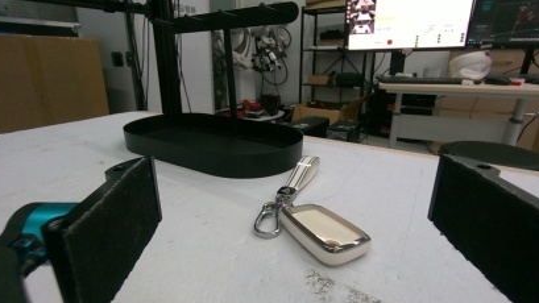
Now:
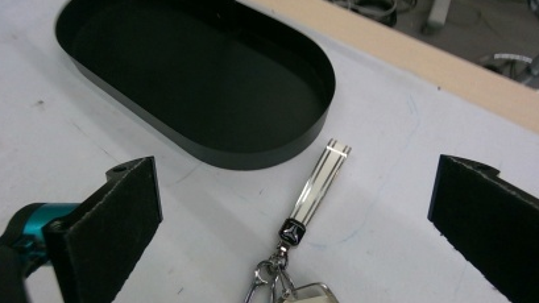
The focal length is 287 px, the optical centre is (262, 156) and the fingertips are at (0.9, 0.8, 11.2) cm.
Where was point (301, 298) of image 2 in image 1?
[299, 211]
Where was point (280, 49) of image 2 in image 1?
[266, 140]
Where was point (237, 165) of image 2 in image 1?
[244, 174]
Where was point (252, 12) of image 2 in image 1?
[247, 122]
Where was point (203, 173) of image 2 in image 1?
[219, 180]
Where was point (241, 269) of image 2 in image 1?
[252, 212]
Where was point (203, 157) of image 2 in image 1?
[219, 173]
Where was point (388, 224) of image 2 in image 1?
[354, 191]
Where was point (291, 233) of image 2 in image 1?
[286, 191]
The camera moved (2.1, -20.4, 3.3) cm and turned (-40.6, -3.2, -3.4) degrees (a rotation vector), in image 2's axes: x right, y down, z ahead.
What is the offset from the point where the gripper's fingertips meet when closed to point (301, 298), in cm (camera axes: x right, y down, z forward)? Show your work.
In image 1: (299, 211)
Lens distortion: small
With the camera's turn undone = (299, 211) rotated by (40.6, 3.2, 3.4) degrees = (325, -5)
Shift in y = -5 - 298 = -303 px
Pixels from centre = -5 - 156 = -161 px
Depth = (focal length × move down - pixels from centre × move ahead) / shift = (287 × (-20.4) - (-161) × 3.3) / (-303) = (-5854.8 - (-531.3)) / (-303) = -5323.5 / (-303) = 17.6 cm
Right of the camera = (x - centre x) × depth / focal length = (301 - 262) × 17.6 / 287 = 2.4 cm
Down from the camera = (y - centre y) × depth / focal length = (298 - 156) × 17.6 / 287 = 8.7 cm
From the fingertips = (right, down, depth) - fingertips = (2.4, 8.7, 17.6) - (0.9, 0.8, 11.2) = (1.5, 7.9, 6.4) cm
Between the fingers? no
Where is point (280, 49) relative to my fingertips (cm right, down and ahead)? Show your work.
In image 1: (266, 140)
Lens distortion: small
With the camera's turn undone = (266, 140) rotated by (40.6, 3.2, 3.4) degrees = (297, -118)
Shift in y = -118 - 49 = -167 px
Pixels from centre = -118 - 156 = -274 px
Depth = (focal length × move down - pixels from centre × move ahead) / shift = (287 × (-20.4) - (-274) × 3.3) / (-167) = (-5854.8 - (-904.2)) / (-167) = -4950.6 / (-167) = 29.6 cm
Right of the camera = (x - centre x) × depth / focal length = (280 - 262) × 29.6 / 287 = 1.9 cm
Down from the camera = (y - centre y) × depth / focal length = (49 - 156) × 29.6 / 287 = -11.0 cm
From the fingertips = (right, down, depth) - fingertips = (1.9, -11.0, 29.6) - (0.9, 0.8, 11.2) = (1.0, -11.8, 18.4) cm
Between the fingers? no
